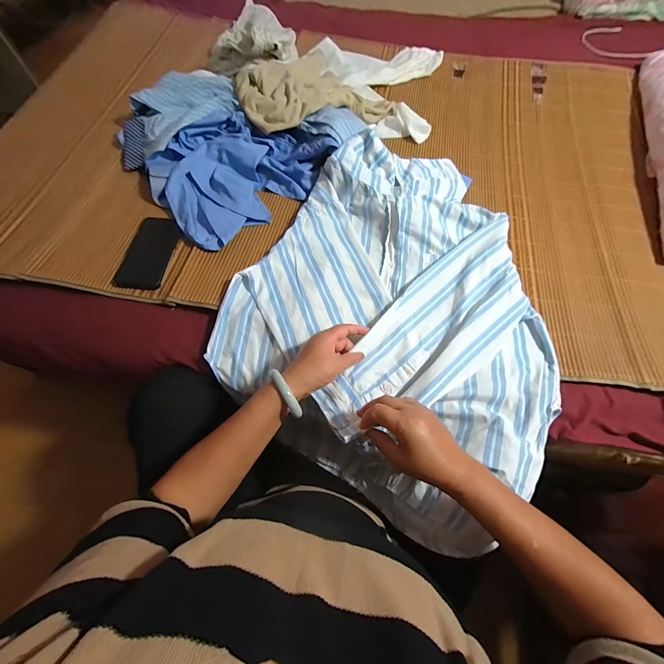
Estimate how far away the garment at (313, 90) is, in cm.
67.4
